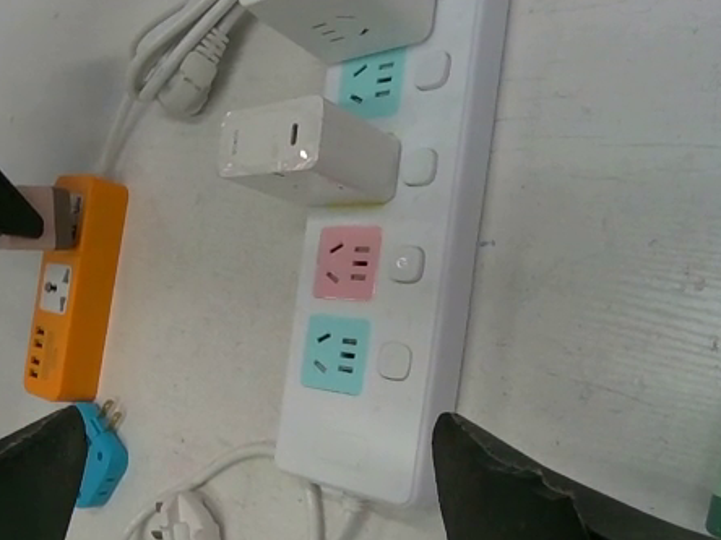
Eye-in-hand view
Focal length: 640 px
The estimated depth of the white power strip at <387, 268> from the camera is 28cm.
The fingertips would draw level with the plug at <304, 150> after a forward move of 13cm.
To line up with the white power strip at <387, 268>, the gripper must shift right.
Centering the tool tip on the orange power strip at <77, 279> calls for a sideways translation of 14cm to the left.
Moving straight along its axis, the tool tip reaches the level of the orange power strip at <77, 279> after 23cm.
